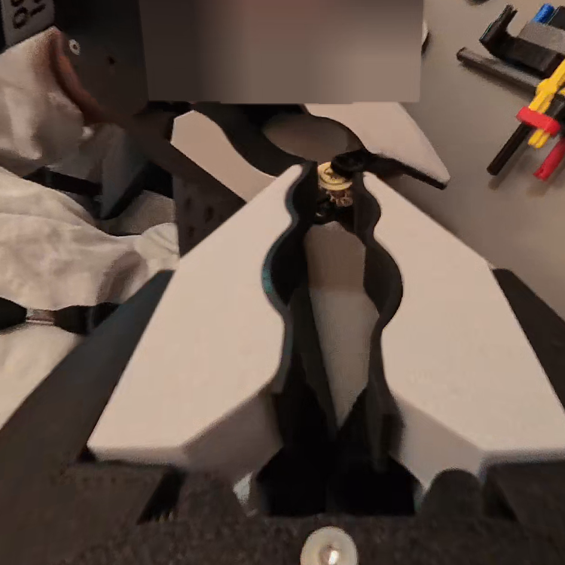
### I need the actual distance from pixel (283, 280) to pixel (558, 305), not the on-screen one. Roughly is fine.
11 centimetres or so.

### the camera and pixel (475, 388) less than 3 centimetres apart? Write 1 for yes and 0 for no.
0

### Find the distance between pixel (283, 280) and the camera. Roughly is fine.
I'd estimate 10 centimetres.

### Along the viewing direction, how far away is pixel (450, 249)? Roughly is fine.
Its depth is about 10 centimetres.

